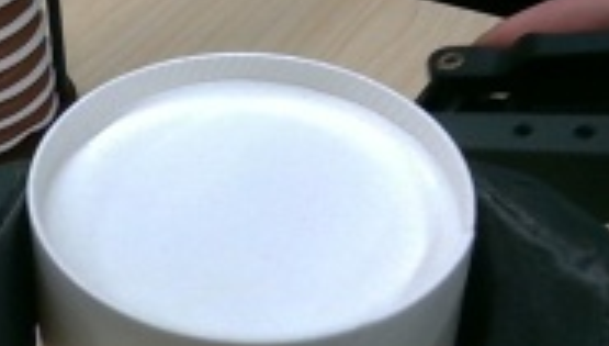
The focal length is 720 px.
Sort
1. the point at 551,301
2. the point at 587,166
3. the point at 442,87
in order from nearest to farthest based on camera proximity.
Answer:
1. the point at 551,301
2. the point at 587,166
3. the point at 442,87

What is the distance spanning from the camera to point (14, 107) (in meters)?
0.301

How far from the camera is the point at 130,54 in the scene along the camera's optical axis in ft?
1.302

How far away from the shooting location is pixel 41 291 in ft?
0.270

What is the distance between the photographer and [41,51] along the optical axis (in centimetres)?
30.9

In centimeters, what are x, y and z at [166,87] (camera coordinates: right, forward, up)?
(-2.1, 10.6, 1.3)

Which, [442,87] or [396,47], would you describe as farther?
[396,47]

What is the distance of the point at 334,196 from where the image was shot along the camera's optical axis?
3.55 inches

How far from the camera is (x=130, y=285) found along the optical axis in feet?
0.254

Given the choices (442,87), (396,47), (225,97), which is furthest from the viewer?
(396,47)

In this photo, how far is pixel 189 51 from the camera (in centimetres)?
40.3

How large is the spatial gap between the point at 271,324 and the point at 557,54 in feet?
0.305

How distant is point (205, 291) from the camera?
78mm

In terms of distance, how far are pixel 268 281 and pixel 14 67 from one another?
25.1 centimetres

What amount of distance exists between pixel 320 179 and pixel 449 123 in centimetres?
5.9

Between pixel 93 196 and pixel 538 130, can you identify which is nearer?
pixel 93 196

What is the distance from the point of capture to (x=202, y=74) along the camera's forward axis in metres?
0.108

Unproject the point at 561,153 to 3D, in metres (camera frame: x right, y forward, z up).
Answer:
(0.042, 0.130, 0.003)

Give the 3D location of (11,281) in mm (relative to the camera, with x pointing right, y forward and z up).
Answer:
(-35, 80, -13)

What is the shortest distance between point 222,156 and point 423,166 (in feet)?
0.085

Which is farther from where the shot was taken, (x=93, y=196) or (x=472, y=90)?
(x=472, y=90)
